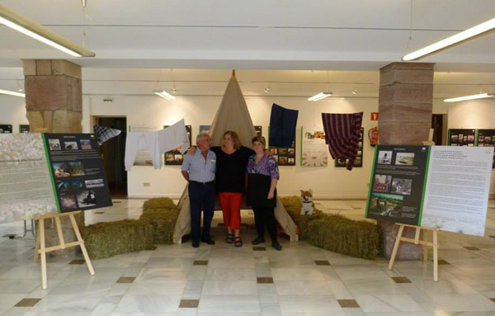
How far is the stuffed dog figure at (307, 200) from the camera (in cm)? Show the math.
Opposite edges: (307, 189), (307, 214)
Actual span ≈ 35.7 cm
Apparent span = 214 − 189 = 25 px
Focal length ≈ 360 px
Distance = focal length × actual span ÷ apparent span = 360 × 35.7 ÷ 25 = 514.1 cm
